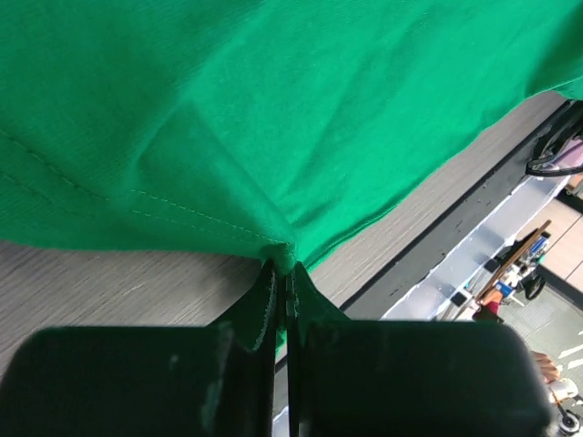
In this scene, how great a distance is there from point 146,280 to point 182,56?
0.235ft

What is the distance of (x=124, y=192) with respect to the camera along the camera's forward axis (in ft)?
0.291

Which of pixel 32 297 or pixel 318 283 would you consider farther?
pixel 318 283

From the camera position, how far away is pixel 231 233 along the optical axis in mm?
122

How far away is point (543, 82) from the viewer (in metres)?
0.227

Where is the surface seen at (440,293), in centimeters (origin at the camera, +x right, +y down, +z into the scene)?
(25.1, 12.4, 60.3)

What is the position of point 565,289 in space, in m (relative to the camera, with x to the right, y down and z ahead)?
(2.700, 0.678, 3.498)

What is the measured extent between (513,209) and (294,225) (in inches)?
20.90

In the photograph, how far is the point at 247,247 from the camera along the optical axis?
131 millimetres

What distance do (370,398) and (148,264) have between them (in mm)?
97

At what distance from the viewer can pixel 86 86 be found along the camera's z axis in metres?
0.069

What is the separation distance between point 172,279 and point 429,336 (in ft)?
0.350

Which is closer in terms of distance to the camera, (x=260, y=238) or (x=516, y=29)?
(x=260, y=238)

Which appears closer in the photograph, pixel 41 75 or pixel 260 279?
pixel 41 75

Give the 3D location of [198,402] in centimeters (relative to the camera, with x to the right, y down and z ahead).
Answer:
(-0.8, 1.5, 3.0)

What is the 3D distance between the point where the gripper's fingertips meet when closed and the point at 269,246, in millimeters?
17

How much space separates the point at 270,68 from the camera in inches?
3.85

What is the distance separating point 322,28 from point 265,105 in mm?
27

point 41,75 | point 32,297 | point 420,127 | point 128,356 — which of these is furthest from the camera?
point 420,127

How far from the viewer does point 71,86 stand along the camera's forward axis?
6.8 cm

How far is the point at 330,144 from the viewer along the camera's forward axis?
136mm

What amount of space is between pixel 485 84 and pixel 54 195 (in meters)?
0.211

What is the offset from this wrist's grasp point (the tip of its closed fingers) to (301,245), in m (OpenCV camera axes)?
(0.008, -0.007, 0.017)

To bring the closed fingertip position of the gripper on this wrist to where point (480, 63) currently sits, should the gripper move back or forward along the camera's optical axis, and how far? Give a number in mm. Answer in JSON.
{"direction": "forward", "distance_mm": 29}

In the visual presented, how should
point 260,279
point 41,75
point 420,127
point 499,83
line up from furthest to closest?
point 499,83, point 420,127, point 260,279, point 41,75

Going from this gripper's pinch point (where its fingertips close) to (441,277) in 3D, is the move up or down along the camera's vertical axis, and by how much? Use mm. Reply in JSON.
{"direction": "down", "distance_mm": 61}

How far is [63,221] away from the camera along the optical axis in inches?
3.25
